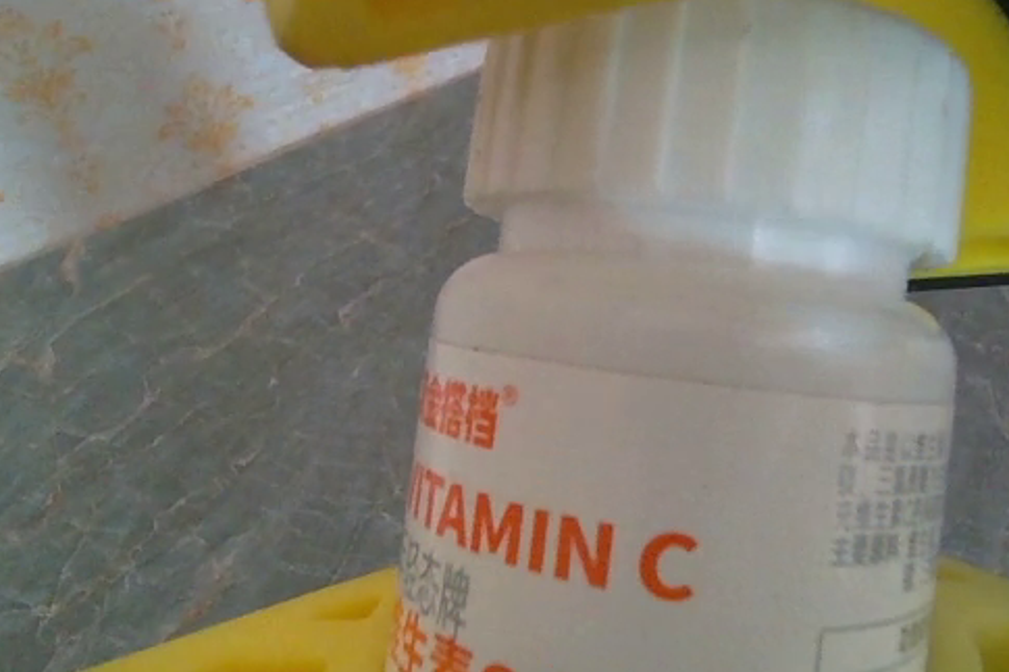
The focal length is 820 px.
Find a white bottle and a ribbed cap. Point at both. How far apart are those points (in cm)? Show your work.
White bottle: pixel (675, 504), depth ≈ 5.3 cm
Ribbed cap: pixel (749, 102), depth ≈ 5.6 cm
Offset in the image plane ≈ 2.7 cm
Depth offset = 5.6 − 5.3 = 0.3 cm
Distance = √(offset in the image plane² + depth offset²) = √(2.7² + 0.3²) = 2.7 cm
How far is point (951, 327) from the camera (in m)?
0.44
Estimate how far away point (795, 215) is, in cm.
5.6
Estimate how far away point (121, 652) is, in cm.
29.4
